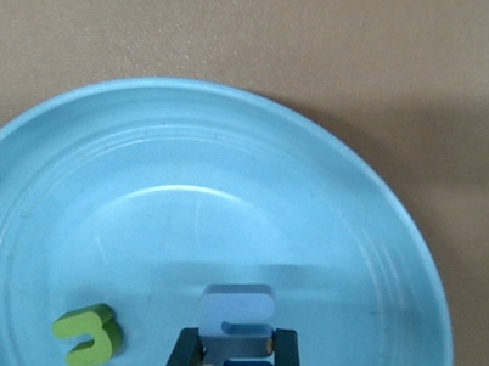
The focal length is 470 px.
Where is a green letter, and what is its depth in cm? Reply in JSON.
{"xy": [107, 339], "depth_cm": 18.9}
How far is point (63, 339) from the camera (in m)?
0.199
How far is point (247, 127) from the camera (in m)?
0.164
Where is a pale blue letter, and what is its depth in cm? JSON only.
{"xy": [237, 307], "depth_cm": 15.1}
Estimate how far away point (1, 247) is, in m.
0.189
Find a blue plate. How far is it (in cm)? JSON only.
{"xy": [178, 180], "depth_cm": 18.0}
